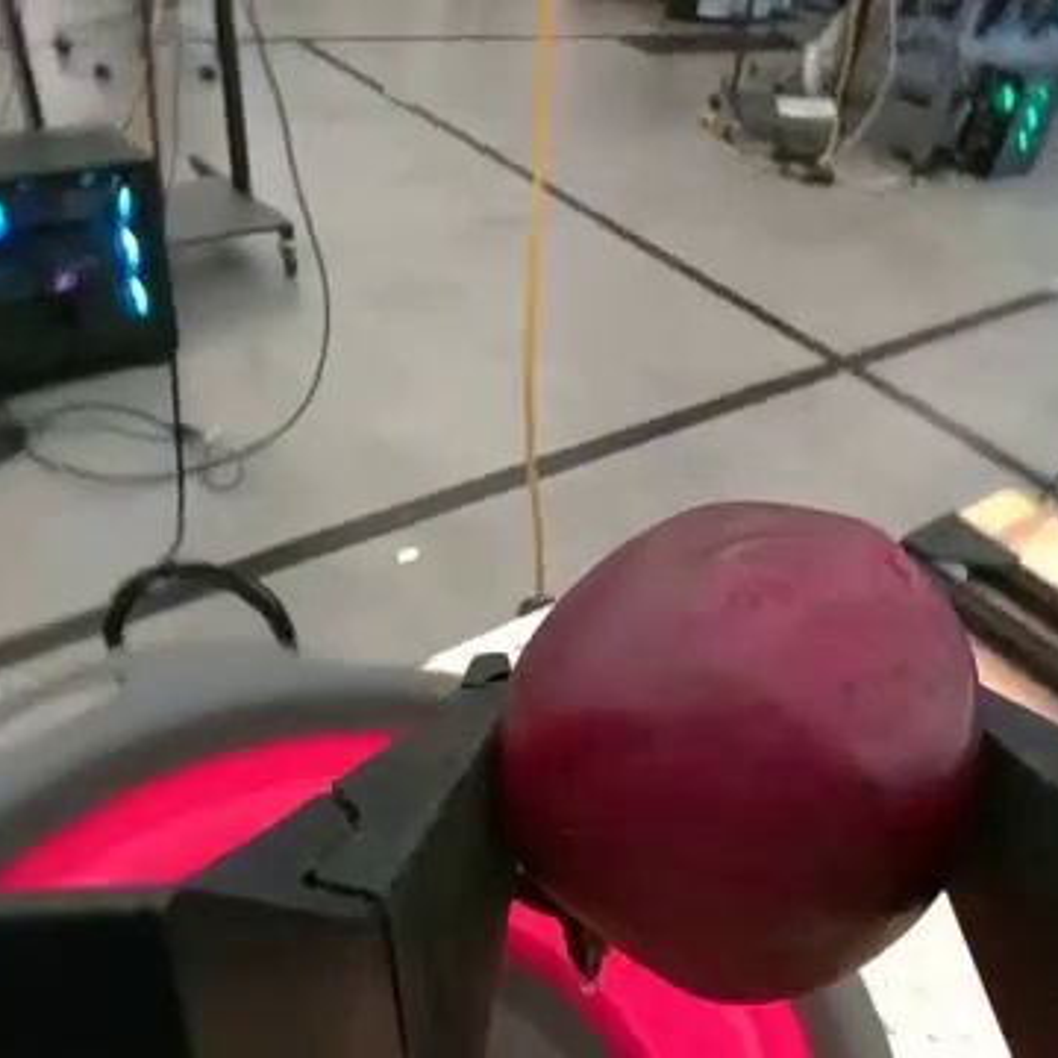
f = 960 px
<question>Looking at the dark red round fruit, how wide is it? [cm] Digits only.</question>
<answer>4.3</answer>
